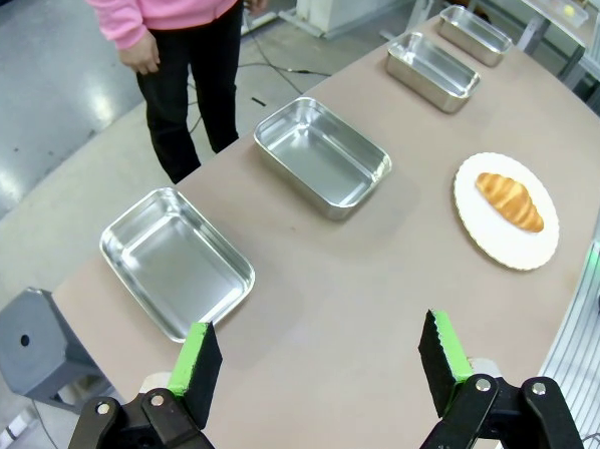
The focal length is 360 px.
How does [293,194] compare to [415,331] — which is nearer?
[415,331]

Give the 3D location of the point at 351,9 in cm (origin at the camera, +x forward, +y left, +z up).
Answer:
(205.4, -33.9, 138.9)

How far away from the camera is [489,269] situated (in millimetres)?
505

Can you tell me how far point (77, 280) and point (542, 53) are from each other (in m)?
3.601

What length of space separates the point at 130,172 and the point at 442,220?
1.460 m

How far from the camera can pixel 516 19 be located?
2.660 meters

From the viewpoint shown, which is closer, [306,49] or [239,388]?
[239,388]

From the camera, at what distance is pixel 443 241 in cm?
51.9

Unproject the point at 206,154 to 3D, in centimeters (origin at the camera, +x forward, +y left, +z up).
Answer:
(164.9, 43.9, 32.8)

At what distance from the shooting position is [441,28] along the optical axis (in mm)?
754

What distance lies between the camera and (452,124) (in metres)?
0.632

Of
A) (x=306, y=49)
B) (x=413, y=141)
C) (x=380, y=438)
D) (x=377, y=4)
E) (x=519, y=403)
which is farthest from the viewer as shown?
(x=377, y=4)

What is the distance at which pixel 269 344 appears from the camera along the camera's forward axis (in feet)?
1.407

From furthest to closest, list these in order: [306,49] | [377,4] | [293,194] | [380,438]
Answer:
[377,4]
[306,49]
[293,194]
[380,438]

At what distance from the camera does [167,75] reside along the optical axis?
899 mm

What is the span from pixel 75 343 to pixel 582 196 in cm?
128.9

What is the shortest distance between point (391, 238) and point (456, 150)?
23.1cm

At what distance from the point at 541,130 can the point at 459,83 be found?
220 millimetres

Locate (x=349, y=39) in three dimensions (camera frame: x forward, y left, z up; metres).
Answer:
(2.106, -0.321, 1.181)

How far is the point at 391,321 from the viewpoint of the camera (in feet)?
1.499

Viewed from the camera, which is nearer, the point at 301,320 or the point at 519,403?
the point at 519,403

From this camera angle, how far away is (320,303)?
45.9 centimetres

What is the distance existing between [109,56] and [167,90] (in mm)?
1396
